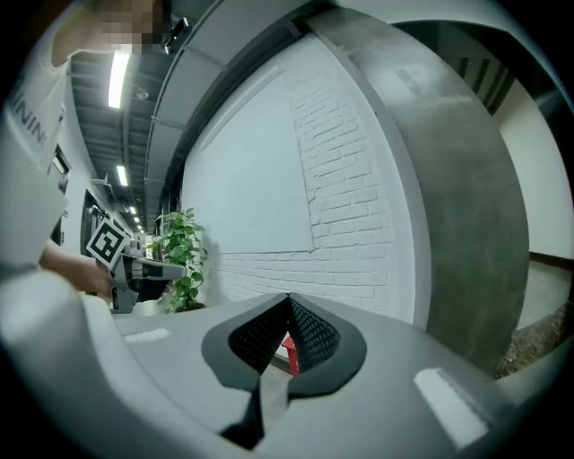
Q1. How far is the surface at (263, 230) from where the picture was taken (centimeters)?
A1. 92.2 cm

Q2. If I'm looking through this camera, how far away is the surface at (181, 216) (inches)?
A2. 46.9 in

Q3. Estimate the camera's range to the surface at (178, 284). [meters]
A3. 1.129 m

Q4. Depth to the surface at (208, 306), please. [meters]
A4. 1.642 m

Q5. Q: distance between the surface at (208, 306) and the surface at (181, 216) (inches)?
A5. 52.7 in

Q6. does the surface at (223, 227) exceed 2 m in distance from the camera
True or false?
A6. false

